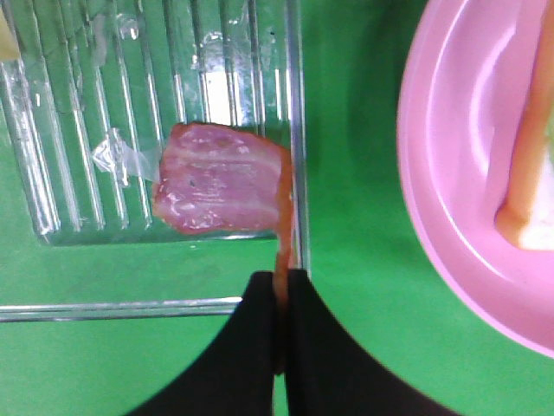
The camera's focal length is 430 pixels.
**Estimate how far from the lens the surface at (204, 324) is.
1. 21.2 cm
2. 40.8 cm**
1. 21.2 cm

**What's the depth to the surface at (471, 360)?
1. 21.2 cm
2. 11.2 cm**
1. 21.2 cm

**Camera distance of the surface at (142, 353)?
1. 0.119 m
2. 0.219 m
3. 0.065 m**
2. 0.219 m

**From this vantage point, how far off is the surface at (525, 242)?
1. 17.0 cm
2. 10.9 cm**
1. 17.0 cm

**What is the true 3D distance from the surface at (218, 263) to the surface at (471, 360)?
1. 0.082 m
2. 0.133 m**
2. 0.133 m

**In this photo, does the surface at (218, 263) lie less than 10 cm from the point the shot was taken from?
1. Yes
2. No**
2. No

